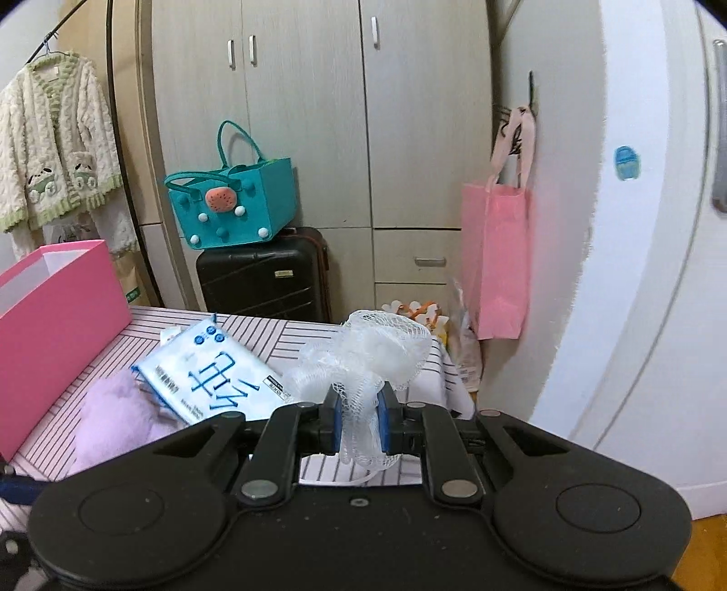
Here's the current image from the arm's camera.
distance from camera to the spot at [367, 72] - 73.1 centimetres
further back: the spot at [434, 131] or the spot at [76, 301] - the spot at [434, 131]
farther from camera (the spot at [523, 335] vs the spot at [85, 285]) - the spot at [523, 335]
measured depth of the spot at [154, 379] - 19.1 centimetres
